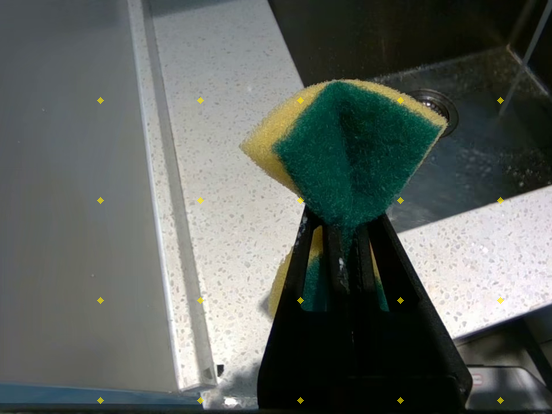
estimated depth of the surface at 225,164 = 0.385m
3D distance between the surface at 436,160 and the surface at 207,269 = 0.448m
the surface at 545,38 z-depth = 0.630m
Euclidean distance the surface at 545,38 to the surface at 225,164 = 0.646m
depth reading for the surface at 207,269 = 0.333m
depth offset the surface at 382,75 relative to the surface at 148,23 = 0.236m
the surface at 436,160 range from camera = 0.607m
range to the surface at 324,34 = 0.625m
